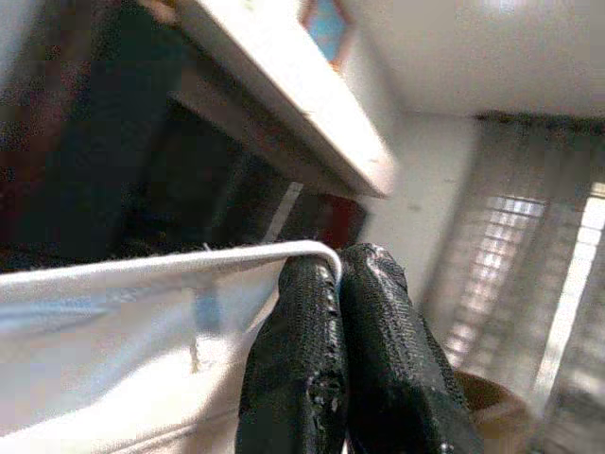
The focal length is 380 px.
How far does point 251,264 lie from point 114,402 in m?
0.043

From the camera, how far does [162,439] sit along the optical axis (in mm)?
84

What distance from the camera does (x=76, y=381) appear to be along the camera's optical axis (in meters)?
0.081

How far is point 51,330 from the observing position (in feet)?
0.246

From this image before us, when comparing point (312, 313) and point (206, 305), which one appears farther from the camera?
point (206, 305)

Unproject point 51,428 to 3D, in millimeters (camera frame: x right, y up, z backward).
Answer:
(-51, -42, -77)

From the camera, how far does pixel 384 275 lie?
0.076m

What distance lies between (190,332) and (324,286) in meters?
0.038

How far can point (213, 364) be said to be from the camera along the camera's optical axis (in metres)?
0.092

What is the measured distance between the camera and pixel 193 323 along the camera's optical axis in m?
0.091

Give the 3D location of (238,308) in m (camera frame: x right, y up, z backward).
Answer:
(-0.015, -0.021, -0.093)

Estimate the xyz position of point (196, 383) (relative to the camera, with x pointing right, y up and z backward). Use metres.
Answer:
(-0.025, -0.038, -0.090)

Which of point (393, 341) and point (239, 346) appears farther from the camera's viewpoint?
point (239, 346)

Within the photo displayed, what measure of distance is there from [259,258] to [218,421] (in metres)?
0.038

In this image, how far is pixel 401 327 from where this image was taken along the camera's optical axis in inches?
2.48

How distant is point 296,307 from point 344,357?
0.038 ft

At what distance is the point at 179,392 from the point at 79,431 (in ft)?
0.067

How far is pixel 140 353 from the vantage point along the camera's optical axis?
8.6 centimetres

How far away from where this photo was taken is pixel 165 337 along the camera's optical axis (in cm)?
8.8

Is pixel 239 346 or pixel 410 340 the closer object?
pixel 410 340
